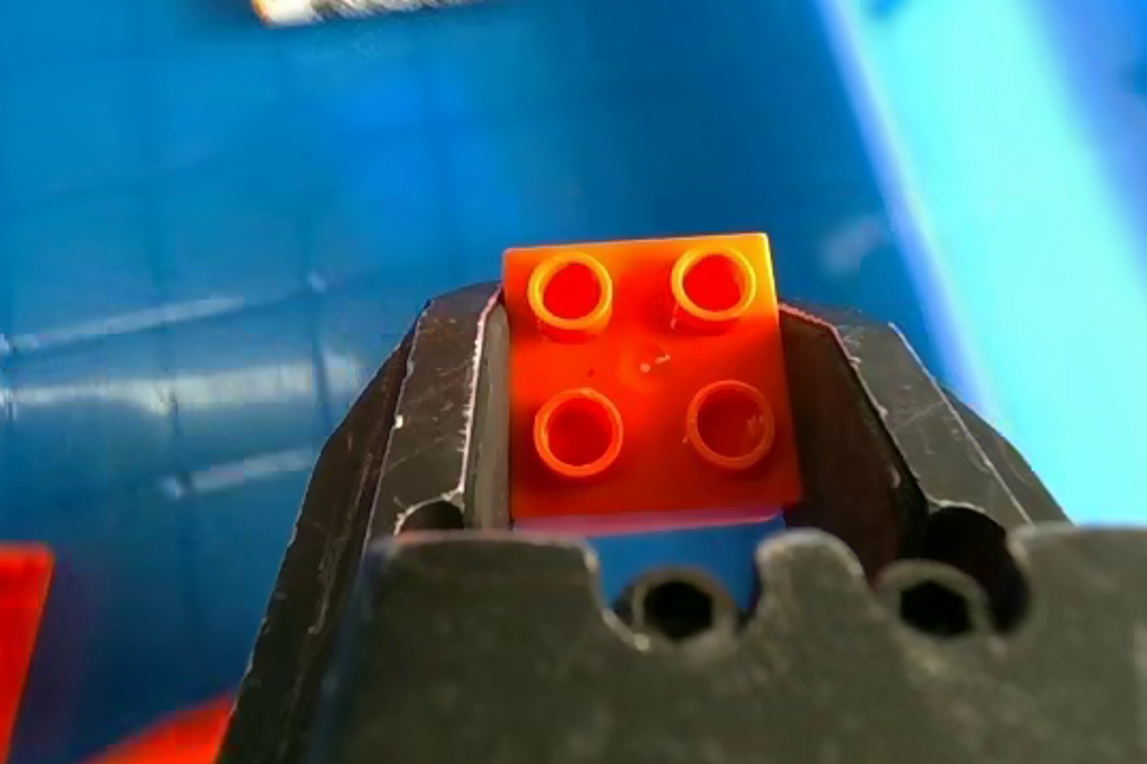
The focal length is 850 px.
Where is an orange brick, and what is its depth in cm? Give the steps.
Pixel: (651, 375)
Edges: (638, 241), (656, 527)
Size in the image = √((656 - 638)² + (527 - 241)²) = 287 px
Physical size ≈ 3.2 cm
Depth = focal length × physical size / size in the image = 850 × 3.2 / 287 = 9.5 cm
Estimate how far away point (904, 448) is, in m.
0.07
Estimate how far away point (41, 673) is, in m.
0.12
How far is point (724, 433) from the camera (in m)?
0.09
